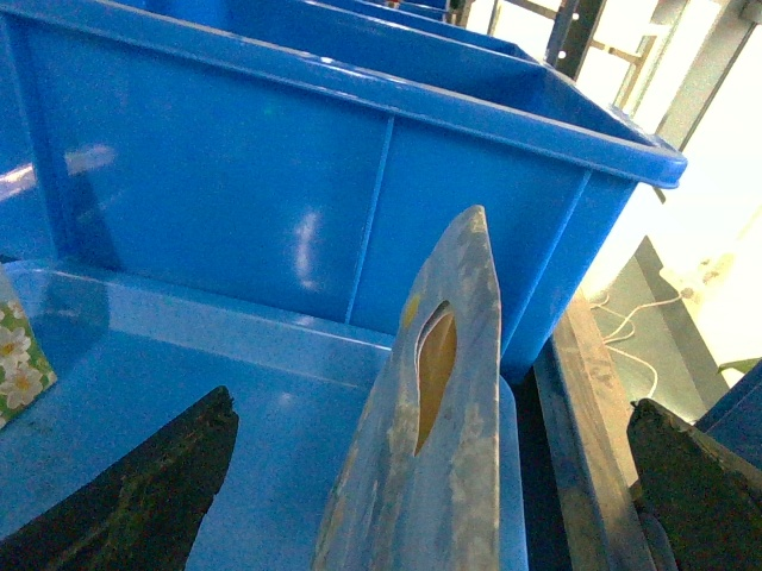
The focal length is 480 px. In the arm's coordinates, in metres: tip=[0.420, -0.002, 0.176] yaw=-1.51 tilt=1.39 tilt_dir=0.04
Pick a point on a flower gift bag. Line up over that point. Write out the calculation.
Flower gift bag: at (413, 502)
Spot straight below the gripper: (427, 406)
Offset right in the picture ≈ -0.004 m
Offset up in the picture ≈ -0.022 m
Picture right, in the arm's axes = (cos(yaw), sin(yaw)) = (cos(-1.51), sin(-1.51)) = (0.061, -0.998)
Picture up, in the arm's axes = (-sin(yaw), cos(yaw)) = (0.998, 0.061)
Move = offset right × picture right + offset up × picture up = -0.004 × (0.061, -0.998) + (-0.022) × (0.998, 0.061) = (-0.022, 0.003) m
Target = tip + move = (0.420, -0.002) + (-0.022, 0.003) = (0.398, 0.001) m
Length of the move = √((-0.022)² + 0.003²) = 0.022 m
Lined up already (within 0.02 m)? 0.022 ≥ 0.02, so no
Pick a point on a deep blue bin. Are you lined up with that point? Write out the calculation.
Deep blue bin: at (205, 159)
Spot straight below the gripper: (427, 406)
Offset right in the picture ≈ -0.107 m
Offset up in the picture ≈ 0.177 m
Picture right, in the arm's axes = (cos(yaw), sin(yaw)) = (cos(-1.51), sin(-1.51)) = (0.061, -0.998)
Picture up, in the arm's axes = (-sin(yaw), cos(yaw)) = (0.998, 0.061)
Move = offset right × picture right + offset up × picture up = -0.107 × (0.061, -0.998) + 0.177 × (0.998, 0.061) = (0.170, 0.118) m
Target = tip + move = (0.420, -0.002) + (0.170, 0.118) = (0.590, 0.116) m
Length of the move = √(0.170² + 0.118²) = 0.207 m
Lined up (within 0.02 m)? 0.207 ≥ 0.02, so no
